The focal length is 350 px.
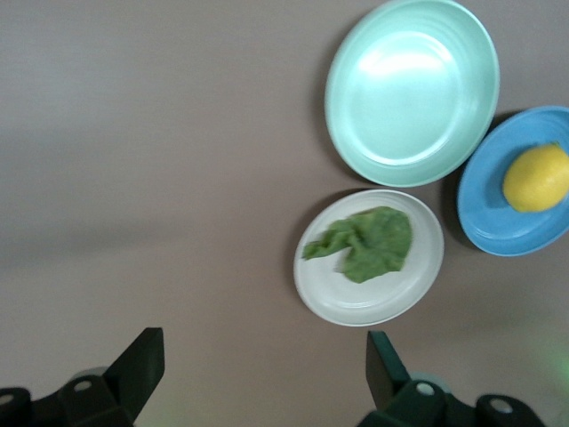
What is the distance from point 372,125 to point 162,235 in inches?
11.04

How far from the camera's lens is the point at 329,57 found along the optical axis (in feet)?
1.22

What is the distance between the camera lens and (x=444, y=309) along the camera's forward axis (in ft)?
1.71

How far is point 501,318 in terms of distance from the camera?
545mm

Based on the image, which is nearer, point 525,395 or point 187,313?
point 187,313

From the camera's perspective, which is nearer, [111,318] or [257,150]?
[257,150]

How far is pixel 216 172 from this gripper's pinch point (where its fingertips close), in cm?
26.9

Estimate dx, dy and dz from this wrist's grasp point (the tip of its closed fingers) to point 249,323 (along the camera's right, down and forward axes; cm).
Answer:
(-4.2, 8.5, 31.4)

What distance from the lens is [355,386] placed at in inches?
21.67

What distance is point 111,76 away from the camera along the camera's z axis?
0.35m

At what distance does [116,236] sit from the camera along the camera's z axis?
406 millimetres

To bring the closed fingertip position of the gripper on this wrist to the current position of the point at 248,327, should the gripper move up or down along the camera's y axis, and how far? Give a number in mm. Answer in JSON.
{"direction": "down", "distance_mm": 92}

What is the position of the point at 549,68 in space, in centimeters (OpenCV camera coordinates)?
(31.5, -17.9, 41.1)

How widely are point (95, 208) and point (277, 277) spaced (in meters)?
0.23

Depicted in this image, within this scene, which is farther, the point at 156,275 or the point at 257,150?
the point at 156,275

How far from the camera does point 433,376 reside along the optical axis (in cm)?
56.9

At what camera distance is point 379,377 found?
128 millimetres

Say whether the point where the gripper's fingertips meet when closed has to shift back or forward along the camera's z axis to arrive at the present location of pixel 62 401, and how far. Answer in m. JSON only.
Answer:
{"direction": "back", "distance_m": 0.065}

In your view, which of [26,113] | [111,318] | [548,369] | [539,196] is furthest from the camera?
[548,369]

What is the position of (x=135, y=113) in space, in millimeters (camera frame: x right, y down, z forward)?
(-160, -110, 362)

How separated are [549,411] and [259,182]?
2.321 feet

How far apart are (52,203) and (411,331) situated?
0.51m

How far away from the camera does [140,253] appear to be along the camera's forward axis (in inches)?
16.44

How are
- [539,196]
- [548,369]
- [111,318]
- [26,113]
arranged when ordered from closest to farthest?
[26,113] → [539,196] → [111,318] → [548,369]

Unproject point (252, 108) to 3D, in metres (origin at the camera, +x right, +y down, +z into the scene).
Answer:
(-0.039, -0.119, 0.379)

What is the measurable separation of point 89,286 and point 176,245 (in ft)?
0.39

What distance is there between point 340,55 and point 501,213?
30.8cm
